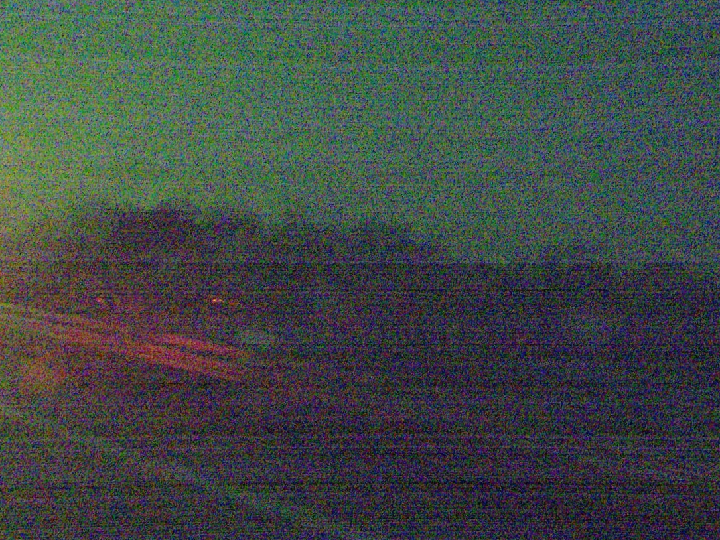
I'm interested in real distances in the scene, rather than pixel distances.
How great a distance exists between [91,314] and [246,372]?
7.72m

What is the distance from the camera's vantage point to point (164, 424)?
8.72 meters

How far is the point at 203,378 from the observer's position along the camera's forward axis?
11.8 meters

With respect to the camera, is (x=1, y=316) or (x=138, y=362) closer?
(x=138, y=362)

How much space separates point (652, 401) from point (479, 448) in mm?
48756

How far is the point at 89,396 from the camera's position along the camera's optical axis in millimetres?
10296

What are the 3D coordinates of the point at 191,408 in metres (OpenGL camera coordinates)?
(-2.72, -2.18, -10.85)

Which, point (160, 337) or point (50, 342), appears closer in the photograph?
point (160, 337)

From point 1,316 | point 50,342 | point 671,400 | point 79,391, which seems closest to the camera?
point 79,391

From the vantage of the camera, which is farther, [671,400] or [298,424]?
[671,400]

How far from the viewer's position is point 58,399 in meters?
9.45

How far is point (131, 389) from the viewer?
12.0m

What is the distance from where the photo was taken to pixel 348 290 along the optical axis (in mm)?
14842

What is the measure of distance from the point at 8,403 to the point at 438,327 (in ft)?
25.4

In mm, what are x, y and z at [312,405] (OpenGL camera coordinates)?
(-720, -2000, -10069)

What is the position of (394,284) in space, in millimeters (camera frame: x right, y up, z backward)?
(742, -305, -13836)

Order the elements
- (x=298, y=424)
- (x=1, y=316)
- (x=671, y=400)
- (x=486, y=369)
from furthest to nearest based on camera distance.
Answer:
(x=671, y=400)
(x=1, y=316)
(x=486, y=369)
(x=298, y=424)

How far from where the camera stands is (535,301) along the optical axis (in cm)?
1296

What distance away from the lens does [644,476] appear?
21.7 feet

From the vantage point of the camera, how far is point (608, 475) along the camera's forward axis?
7.02 meters

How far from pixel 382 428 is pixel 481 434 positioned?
1.48m

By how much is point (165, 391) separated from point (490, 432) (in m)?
6.13

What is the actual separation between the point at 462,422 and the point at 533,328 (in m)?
4.89
